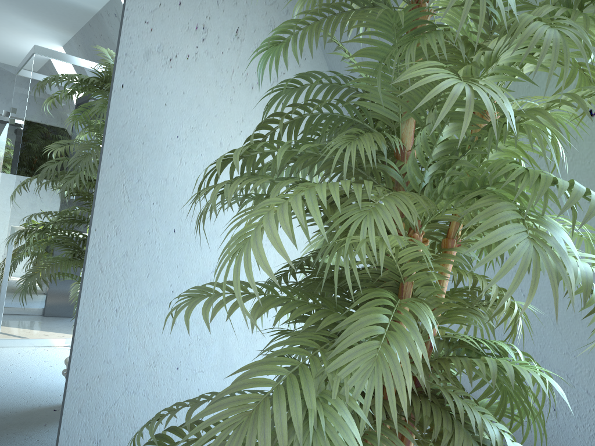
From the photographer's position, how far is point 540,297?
1.95 meters

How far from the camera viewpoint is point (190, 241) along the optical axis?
192 centimetres

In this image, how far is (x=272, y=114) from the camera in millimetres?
1086

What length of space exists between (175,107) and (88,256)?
599 mm

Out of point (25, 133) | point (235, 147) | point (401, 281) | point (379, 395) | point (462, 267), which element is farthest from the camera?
point (235, 147)

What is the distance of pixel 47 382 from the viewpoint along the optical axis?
5.56 feet

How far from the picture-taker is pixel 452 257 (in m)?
1.03

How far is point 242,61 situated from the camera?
6.48ft

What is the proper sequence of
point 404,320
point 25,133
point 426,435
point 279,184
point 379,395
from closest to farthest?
point 379,395 < point 404,320 < point 279,184 < point 426,435 < point 25,133

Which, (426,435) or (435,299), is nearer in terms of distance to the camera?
(435,299)

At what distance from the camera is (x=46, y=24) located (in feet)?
5.25

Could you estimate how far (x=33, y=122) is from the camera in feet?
5.26

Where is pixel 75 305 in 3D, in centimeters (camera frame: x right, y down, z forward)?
(-74, 27, 172)

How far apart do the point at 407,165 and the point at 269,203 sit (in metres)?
0.33

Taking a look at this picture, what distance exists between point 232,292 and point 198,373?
3.87ft

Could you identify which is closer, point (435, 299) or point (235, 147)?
point (435, 299)

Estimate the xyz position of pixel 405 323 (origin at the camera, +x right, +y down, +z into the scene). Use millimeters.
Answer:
(170, 158, 811)

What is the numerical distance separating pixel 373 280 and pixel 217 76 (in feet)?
3.93

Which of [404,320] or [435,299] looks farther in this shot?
[435,299]

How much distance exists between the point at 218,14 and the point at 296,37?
0.82 meters

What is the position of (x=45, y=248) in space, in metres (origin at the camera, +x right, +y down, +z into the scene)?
(-0.81, 0.08, 1.65)

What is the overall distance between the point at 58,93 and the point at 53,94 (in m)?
0.02

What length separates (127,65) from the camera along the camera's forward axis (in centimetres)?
173
